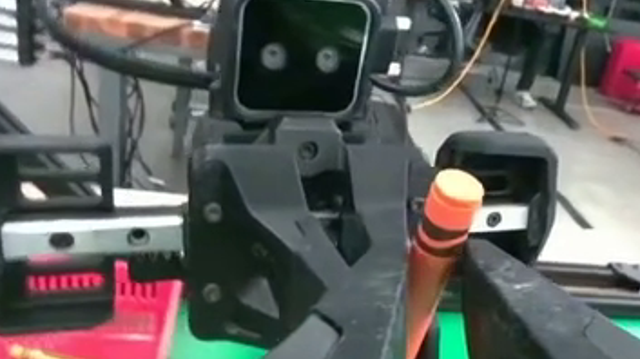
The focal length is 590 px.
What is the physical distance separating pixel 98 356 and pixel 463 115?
3.720 meters

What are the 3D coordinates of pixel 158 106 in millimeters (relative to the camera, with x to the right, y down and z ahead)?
(-674, -313, 2593)

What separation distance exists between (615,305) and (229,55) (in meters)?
0.508

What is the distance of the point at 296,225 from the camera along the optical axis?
155 mm

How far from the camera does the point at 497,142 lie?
201 millimetres

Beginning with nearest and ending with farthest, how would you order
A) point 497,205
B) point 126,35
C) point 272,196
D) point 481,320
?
point 481,320
point 272,196
point 497,205
point 126,35

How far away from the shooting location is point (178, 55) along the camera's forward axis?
152.3cm

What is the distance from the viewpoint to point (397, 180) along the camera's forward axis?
0.586ft

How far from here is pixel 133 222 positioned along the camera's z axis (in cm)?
18.2

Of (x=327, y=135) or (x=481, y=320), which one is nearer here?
(x=481, y=320)

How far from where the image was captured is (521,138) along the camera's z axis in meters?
0.206

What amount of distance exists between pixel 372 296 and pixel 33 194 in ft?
0.467

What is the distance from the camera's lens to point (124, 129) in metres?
1.570

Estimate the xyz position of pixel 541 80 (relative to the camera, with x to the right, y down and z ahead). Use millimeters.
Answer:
(1801, -806, 4615)

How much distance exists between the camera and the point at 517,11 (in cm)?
352.2

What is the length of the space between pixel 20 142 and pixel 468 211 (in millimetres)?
129

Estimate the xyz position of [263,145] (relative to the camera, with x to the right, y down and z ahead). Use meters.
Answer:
(-0.016, -0.010, 0.173)

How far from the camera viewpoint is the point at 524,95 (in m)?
4.436

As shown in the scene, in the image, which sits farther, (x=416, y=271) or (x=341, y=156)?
(x=341, y=156)

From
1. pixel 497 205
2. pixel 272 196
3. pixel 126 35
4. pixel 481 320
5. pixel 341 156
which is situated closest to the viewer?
pixel 481 320

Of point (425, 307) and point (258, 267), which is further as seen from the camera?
point (258, 267)

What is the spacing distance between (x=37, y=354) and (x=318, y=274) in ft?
1.118

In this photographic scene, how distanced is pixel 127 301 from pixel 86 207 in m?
0.284
